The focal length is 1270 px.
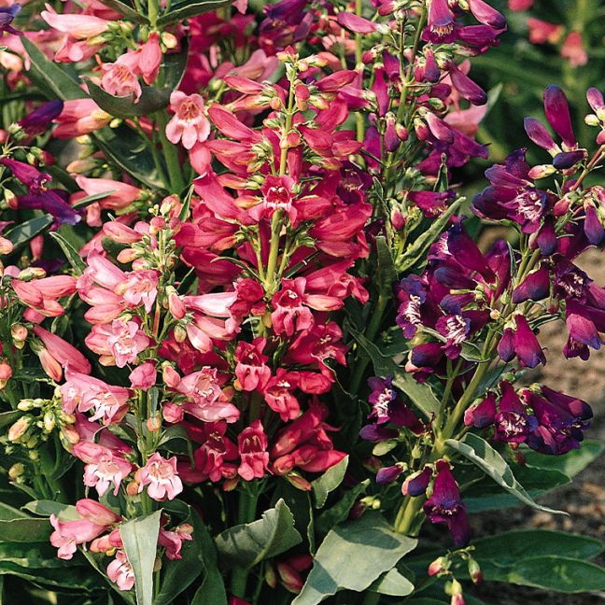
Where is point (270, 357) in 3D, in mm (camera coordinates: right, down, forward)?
(-67, 113, 2632)

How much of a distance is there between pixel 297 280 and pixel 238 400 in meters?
0.34

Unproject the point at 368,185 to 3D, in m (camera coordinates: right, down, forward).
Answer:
(0.14, -0.24, 2.65)

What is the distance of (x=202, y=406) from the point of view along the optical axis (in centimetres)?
244

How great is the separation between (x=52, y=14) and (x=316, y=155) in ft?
2.22

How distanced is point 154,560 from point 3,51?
3.85 ft

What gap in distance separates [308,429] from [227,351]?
9.9 inches

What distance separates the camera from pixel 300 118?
2439 millimetres

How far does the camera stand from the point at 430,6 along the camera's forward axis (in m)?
2.47

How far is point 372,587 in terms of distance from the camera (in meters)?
2.82

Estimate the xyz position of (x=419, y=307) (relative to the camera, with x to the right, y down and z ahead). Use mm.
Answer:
(233, 10, 2542)

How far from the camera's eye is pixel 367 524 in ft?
9.24

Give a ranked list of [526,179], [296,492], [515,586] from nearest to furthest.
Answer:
[526,179], [296,492], [515,586]

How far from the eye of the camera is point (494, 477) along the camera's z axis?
241 centimetres

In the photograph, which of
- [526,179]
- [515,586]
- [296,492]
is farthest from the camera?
[515,586]

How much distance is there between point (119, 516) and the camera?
2541 mm

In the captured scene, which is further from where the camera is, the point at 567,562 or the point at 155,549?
the point at 567,562

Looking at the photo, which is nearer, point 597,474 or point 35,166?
point 35,166

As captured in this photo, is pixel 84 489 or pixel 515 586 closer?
pixel 84 489

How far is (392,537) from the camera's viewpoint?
276cm

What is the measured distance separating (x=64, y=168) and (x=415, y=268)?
37.5 inches

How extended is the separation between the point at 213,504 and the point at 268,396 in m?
0.57

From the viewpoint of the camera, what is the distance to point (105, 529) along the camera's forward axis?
8.29 feet
